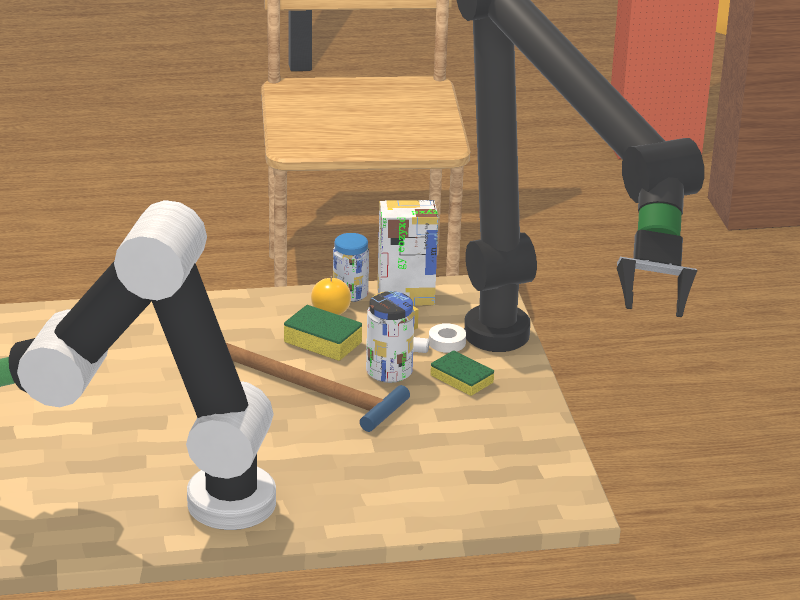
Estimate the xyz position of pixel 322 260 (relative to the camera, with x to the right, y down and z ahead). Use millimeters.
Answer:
(-185, -94, 5003)

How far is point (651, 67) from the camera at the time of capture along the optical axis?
5.380 m

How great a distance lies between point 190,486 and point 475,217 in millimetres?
2222

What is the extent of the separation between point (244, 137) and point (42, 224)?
2.244ft

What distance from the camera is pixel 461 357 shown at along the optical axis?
11.300ft

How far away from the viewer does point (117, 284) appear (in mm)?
2918

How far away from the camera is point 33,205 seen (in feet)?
17.071

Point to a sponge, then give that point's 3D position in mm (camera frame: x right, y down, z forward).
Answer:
[323, 332], at (-127, 54, 3474)

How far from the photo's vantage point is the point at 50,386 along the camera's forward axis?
9.819 feet

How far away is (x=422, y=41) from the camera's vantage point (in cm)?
613.6

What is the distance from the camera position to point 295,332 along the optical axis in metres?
3.493

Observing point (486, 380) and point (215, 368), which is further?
point (486, 380)

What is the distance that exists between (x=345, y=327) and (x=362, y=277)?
15.3cm

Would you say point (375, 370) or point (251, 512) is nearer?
point (251, 512)

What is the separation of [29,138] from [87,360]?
2637 millimetres

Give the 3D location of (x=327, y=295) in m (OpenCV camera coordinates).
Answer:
(-0.123, -0.008, 3.554)

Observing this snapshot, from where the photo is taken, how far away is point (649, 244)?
3.019 m

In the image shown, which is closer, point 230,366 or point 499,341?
point 230,366
